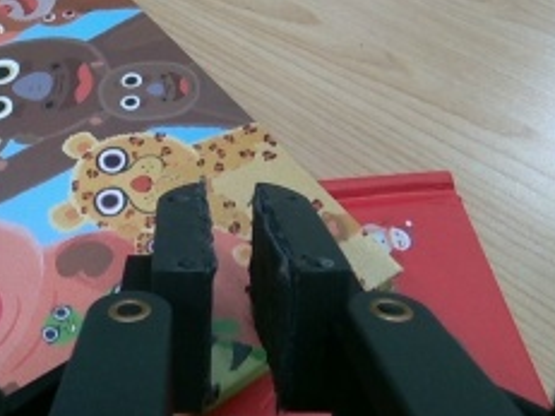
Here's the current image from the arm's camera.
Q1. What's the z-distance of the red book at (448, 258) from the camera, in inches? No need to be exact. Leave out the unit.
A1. 6

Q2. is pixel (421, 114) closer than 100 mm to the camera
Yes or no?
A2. no

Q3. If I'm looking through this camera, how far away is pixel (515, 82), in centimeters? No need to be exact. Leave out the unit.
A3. 20

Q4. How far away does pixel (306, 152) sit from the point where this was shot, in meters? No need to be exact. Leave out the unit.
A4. 0.17

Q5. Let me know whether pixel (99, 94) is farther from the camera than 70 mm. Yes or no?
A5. yes

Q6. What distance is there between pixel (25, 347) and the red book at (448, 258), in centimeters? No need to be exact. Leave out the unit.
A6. 10

